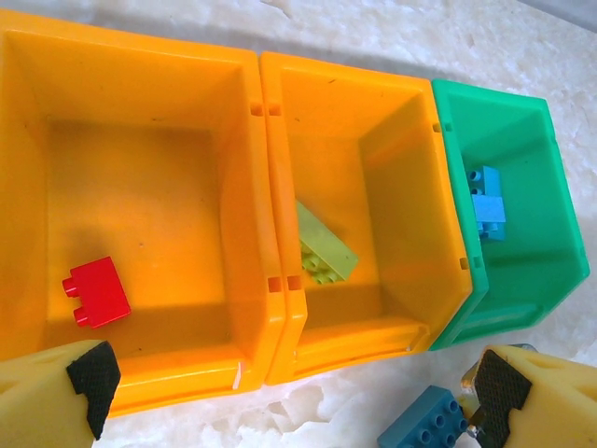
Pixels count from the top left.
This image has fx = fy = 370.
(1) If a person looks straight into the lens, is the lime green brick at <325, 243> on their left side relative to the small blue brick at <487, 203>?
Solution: no
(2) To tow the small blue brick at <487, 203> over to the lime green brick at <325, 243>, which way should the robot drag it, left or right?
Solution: left
